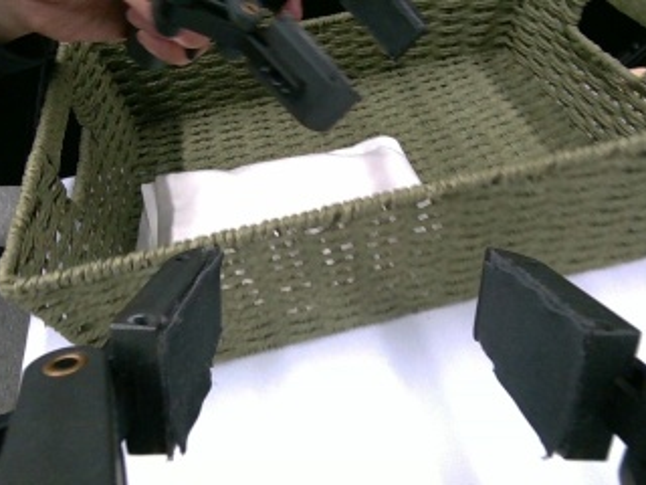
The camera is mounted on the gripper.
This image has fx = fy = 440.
<question>Depth of point (523, 273) from the viewer?
a. 2.0 inches b. 5.9 inches c. 10.0 inches d. 3.4 inches</question>
<answer>d</answer>
<question>How far does point (263, 413) lie from the point of view of this shot?
a. 10.1 inches b. 33.1 inches c. 18.3 inches d. 5.6 inches</question>
<answer>a</answer>
<question>Estimate the real-world distance between point (227, 75) and point (523, 273).
a. 7.0 inches b. 3.3 inches c. 14.7 inches</question>
<answer>c</answer>
